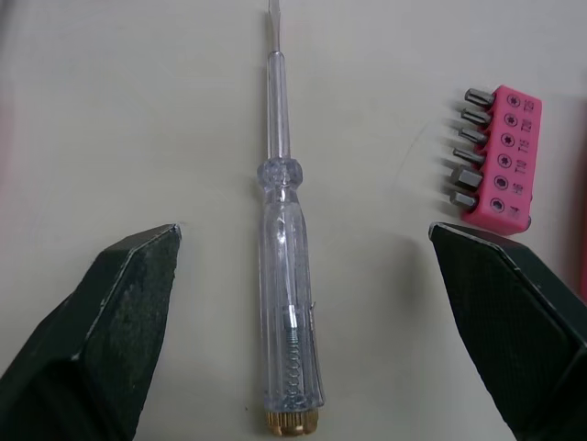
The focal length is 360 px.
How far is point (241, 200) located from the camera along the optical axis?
103 millimetres

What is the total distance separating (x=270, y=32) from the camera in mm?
119

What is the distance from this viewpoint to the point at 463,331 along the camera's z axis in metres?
0.081

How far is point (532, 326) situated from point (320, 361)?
1.96 inches

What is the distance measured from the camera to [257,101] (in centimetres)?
11.2

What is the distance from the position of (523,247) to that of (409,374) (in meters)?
0.043

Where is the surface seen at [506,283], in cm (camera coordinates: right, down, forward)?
(4.0, 1.2, 6.6)

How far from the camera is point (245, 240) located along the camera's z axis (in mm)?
100

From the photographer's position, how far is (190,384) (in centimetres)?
8.8

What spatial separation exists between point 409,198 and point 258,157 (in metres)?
0.047

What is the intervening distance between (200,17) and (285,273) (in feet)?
0.294

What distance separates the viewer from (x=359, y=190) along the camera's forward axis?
10.8 centimetres

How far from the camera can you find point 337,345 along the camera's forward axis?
94 millimetres

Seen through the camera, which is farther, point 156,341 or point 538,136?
point 538,136

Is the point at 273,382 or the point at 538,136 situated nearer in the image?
the point at 273,382

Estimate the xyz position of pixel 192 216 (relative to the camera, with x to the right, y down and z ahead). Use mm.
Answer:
(-29, 0, 101)

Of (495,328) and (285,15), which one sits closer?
(495,328)

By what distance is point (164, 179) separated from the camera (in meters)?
0.104

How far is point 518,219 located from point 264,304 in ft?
0.258

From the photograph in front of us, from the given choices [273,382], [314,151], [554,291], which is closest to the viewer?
[554,291]

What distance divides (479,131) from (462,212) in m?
0.030

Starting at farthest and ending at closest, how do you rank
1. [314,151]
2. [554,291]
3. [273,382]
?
[314,151]
[273,382]
[554,291]

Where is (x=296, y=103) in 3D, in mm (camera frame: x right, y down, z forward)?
(1, -36, 113)
